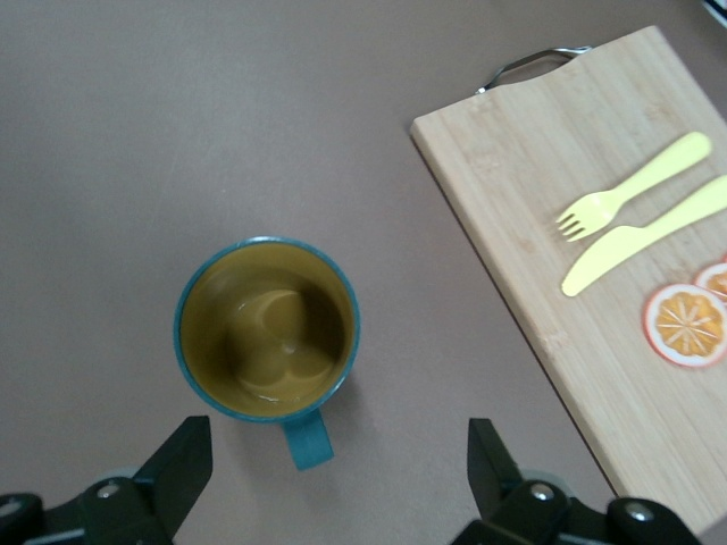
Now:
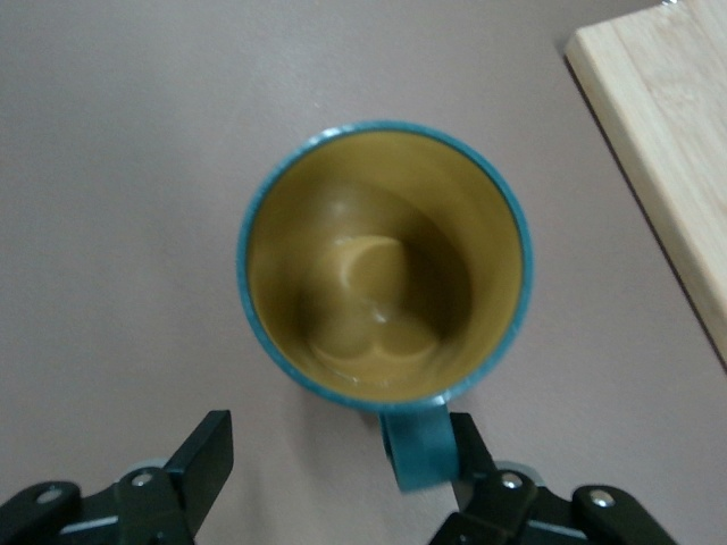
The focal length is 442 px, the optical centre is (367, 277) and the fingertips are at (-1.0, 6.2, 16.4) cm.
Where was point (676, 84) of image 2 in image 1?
[486, 156]
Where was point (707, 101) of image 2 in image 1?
[507, 167]
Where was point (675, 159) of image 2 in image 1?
[488, 211]
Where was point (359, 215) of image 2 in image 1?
[262, 281]
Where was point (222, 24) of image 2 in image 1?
[141, 130]
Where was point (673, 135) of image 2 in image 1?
[485, 194]
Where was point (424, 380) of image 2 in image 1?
[314, 396]
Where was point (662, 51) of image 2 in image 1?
[475, 131]
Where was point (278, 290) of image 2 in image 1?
[207, 343]
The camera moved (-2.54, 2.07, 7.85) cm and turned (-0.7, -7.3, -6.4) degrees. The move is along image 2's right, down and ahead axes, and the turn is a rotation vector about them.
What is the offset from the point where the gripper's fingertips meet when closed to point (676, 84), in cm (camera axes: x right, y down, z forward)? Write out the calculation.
Match in image 1: (486, 156)
Lens distortion: small
Corrected for the turn = (486, 156) rotated by (0.7, 7.3, 6.4) degrees = (563, 162)
Shift in x = 563 − 676 = -113 px
Pixels from centre = 563 − 367 = 196 px
Depth = (focal length × move right − pixels from centre × move ahead) ÷ shift = (442 × (-2.54) − 196 × 7.85) ÷ (-113) = (-1122.68 − 1538.6) ÷ (-113) = -2661.28 ÷ (-113) = 23.6 cm
Right of the camera ≈ 16.8 cm
Down from the camera ≈ -10.4 cm
Offset = (right, down, depth) − fingertips = (16.8, -10.4, 23.6) − (-1.0, 6.2, 16.4) = (17.8, -16.6, 7.2) cm
Between the fingers? no
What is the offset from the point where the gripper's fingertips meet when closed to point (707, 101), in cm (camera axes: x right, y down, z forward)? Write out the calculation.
Match in image 1: (507, 167)
Lens distortion: small
Corrected for the turn = (507, 167) rotated by (0.7, 7.3, 6.4) degrees = (585, 176)
Shift in x = 585 − 707 = -122 px
Pixels from centre = 585 − 367 = 218 px
Depth = (focal length × move right − pixels from centre × move ahead) ÷ shift = (442 × (-2.54) − 218 × 7.85) ÷ (-122) = (-1122.68 − 1711.3) ÷ (-122) = -2833.98 ÷ (-122) = 23.2 cm
Right of the camera ≈ 18.0 cm
Down from the camera ≈ -9.3 cm
Offset = (right, down, depth) − fingertips = (18.0, -9.3, 23.2) − (-1.0, 6.2, 16.4) = (19.0, -15.5, 6.8) cm
Between the fingers? no
